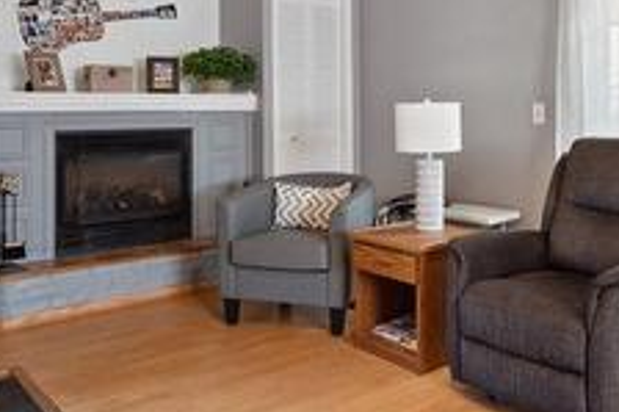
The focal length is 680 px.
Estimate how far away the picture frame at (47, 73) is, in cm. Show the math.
Edge pixels: (45, 49), (45, 92)
Actual size ≈ 25.5 cm
Apparent size = 92 − 49 = 43 px
Distance from the camera = focal length × actual size ÷ apparent size = 680 × 25.5 ÷ 43 = 403.3 cm
